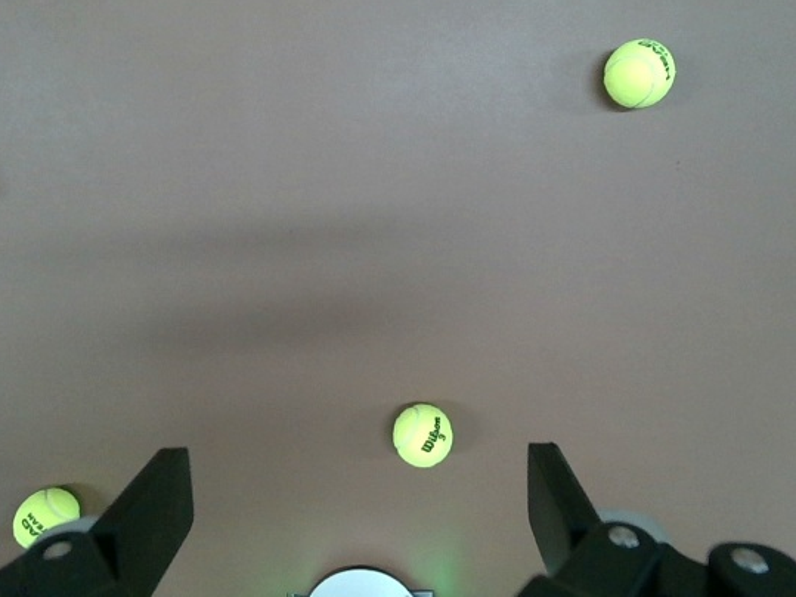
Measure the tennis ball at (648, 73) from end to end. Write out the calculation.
Physical size ≈ 6.6 cm
Edge pixels: (604, 73), (675, 73)
Size in pixels = 675 − 604 = 71 px
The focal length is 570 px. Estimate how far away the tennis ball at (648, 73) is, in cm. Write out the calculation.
Distance = focal length × physical size ÷ size in pixels = 570 × 6.6 ÷ 71 = 53.0 cm
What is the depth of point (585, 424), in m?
0.687
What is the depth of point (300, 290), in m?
0.658
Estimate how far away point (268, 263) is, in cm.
65.2
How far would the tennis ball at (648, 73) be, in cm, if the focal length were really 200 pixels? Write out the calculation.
Distance = focal length × physical size ÷ size in pixels = 200 × 6.6 ÷ 71 = 18.6 cm
